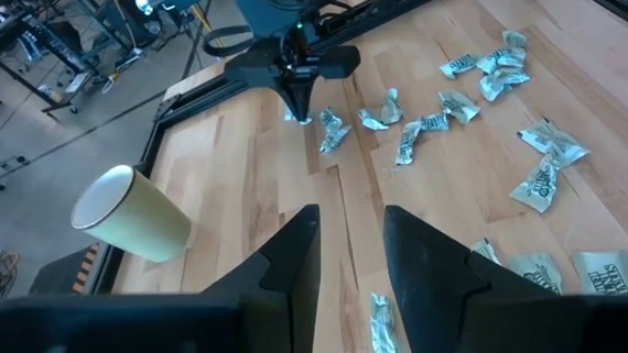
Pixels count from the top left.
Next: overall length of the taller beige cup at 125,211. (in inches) 5.4 inches
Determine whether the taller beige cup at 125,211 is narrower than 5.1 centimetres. No
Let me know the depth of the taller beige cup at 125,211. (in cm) 41.7 centimetres
